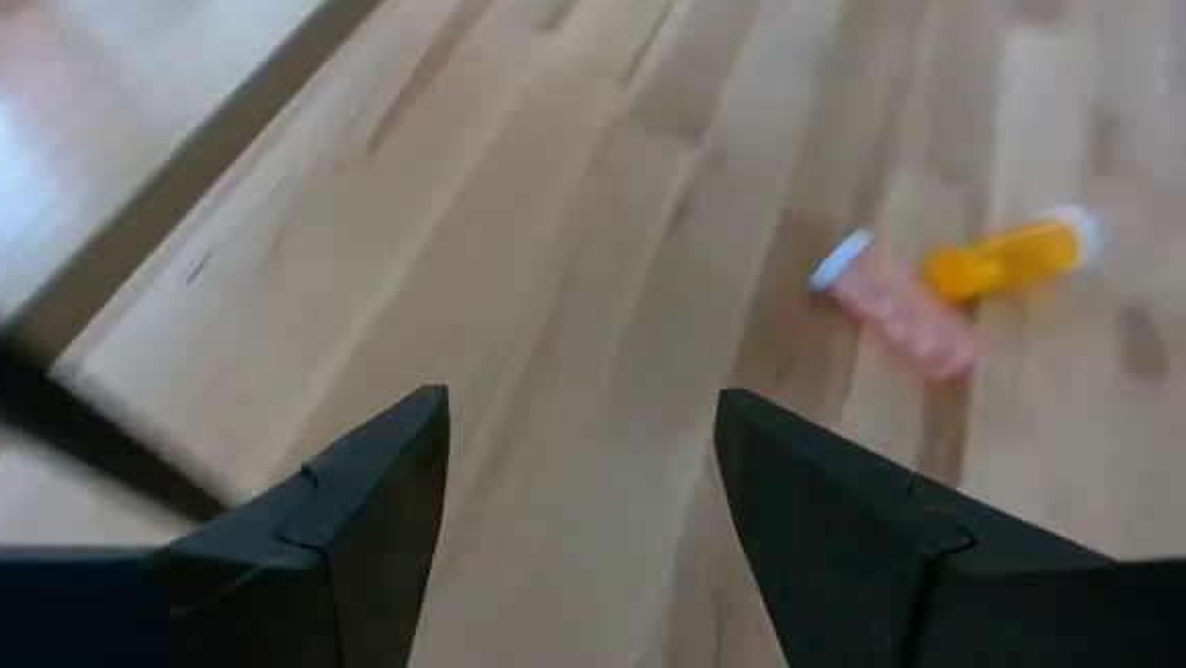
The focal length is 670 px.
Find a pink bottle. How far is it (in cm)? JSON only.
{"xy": [861, 277], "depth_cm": 26.1}
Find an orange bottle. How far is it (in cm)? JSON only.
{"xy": [1029, 255], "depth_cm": 27.4}
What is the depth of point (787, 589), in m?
0.084
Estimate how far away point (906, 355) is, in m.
0.262
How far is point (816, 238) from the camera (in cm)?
29.1
